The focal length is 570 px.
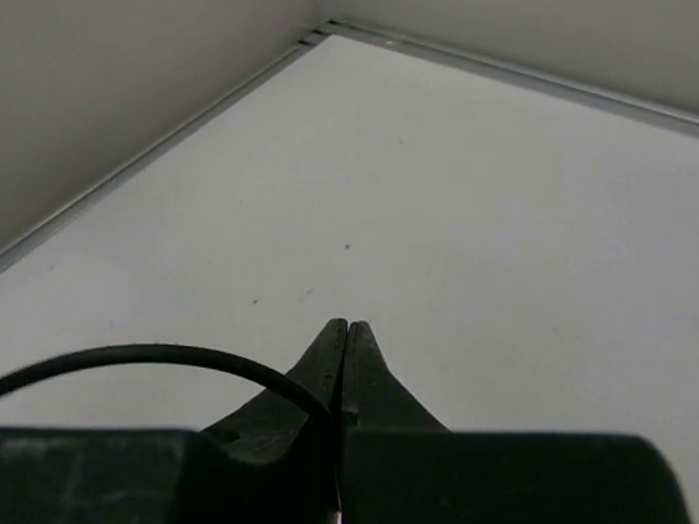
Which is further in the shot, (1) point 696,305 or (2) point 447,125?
(2) point 447,125

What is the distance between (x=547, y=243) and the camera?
444 mm

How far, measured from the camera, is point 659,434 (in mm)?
330

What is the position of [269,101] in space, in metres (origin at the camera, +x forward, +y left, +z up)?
(0.686, 0.097, 0.195)

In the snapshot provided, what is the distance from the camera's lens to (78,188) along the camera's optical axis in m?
0.694

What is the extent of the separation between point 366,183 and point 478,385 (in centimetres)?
23.9

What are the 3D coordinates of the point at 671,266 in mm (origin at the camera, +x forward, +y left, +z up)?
(403, -236, -3)

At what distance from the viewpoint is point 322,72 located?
70.1 centimetres

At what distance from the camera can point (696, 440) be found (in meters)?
0.323

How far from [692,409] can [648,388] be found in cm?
2.7

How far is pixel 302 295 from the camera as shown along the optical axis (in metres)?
0.472

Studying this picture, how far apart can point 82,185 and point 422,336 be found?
1.622 feet

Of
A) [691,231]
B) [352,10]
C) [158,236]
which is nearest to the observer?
[691,231]

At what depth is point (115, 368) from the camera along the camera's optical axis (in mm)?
471

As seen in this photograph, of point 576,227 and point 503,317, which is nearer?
point 503,317

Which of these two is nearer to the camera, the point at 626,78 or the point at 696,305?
the point at 696,305

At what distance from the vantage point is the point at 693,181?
1.471 ft

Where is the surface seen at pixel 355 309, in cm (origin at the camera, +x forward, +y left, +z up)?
(44.9, -0.5, -3.8)

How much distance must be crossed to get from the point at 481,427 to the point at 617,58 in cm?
39.3

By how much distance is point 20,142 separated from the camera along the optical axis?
630mm

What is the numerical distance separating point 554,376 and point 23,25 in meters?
0.609

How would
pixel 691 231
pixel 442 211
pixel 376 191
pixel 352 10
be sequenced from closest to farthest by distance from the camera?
pixel 691 231, pixel 442 211, pixel 376 191, pixel 352 10

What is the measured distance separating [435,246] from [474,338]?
9.6 cm
